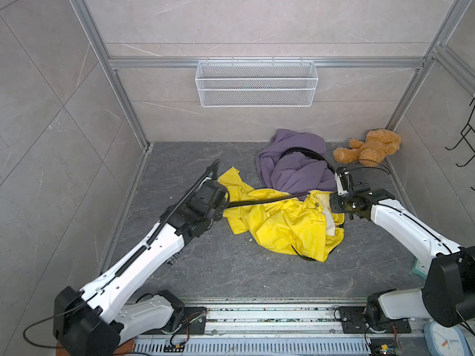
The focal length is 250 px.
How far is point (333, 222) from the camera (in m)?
0.862
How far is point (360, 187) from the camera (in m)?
0.683
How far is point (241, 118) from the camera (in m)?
1.153
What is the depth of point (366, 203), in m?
0.612
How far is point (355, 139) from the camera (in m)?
1.200
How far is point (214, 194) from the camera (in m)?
0.585
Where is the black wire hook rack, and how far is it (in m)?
(471, 140), 0.786 m
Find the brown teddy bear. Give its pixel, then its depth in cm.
(378, 144), 110.9 cm
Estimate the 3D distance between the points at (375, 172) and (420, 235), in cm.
67.8
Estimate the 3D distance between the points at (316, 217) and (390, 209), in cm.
31.6
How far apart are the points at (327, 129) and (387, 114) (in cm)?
26.7
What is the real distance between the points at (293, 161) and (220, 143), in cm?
38.2
